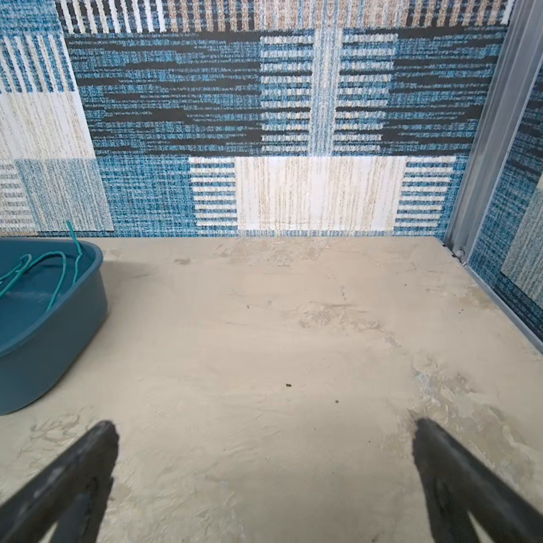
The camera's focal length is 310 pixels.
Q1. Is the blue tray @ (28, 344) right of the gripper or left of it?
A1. Left.

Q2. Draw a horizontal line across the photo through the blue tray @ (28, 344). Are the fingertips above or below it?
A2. Below.

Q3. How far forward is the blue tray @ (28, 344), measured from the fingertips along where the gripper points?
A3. Roughly 0.111 meters.

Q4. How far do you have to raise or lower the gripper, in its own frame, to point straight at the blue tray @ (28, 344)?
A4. 0.055 meters down.

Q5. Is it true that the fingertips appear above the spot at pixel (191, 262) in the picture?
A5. No.

